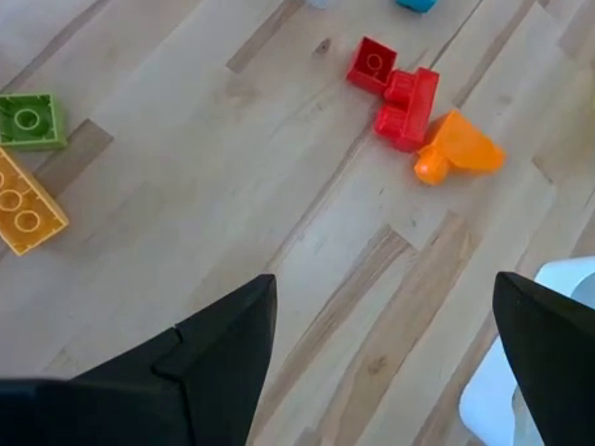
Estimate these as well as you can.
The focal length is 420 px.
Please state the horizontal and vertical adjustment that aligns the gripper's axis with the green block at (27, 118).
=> Left: 22.0 cm, up: 2.2 cm.
